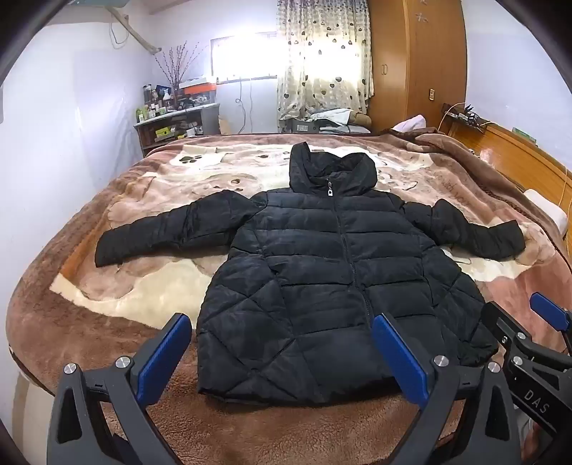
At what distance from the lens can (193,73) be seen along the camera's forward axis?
4.927ft

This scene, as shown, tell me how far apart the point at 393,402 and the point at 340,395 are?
8.0cm

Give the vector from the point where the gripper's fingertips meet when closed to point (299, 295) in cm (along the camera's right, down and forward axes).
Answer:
(2.4, 3.6, 20.7)

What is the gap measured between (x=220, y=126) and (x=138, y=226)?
1.770m

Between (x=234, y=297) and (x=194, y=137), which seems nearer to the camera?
(x=234, y=297)

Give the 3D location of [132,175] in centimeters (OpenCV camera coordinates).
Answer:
(-64.5, -31.8, 73.6)

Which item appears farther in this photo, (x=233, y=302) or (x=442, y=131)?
(x=442, y=131)

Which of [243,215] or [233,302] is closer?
[233,302]

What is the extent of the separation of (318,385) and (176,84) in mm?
2441

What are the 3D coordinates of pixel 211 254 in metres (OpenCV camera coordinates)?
(-0.156, 0.009, 0.456)

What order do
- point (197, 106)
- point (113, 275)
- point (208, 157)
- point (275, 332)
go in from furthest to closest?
point (197, 106), point (208, 157), point (113, 275), point (275, 332)

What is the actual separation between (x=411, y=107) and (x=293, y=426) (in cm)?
167.0

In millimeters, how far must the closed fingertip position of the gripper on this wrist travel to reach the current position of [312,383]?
165

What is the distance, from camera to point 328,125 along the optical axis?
1.666 metres

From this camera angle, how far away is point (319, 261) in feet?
1.292

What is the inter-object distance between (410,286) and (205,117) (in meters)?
1.924

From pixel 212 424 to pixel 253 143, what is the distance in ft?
4.040

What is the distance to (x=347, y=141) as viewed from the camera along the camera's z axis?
1.126m

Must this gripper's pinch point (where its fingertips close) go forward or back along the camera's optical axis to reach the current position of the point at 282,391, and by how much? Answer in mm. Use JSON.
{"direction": "forward", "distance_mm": 90}

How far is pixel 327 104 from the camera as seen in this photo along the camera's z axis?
5.784 ft

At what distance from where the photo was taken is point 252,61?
151.7cm

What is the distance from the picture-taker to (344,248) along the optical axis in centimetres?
43.6

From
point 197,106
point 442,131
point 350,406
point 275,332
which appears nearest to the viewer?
point 350,406

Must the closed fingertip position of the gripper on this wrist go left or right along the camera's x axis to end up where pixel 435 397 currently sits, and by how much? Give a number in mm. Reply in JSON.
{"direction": "right", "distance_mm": 48}

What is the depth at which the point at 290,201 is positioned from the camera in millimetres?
536

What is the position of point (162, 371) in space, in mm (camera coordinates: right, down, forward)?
(-52, 52, 73)

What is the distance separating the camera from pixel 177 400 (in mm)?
200
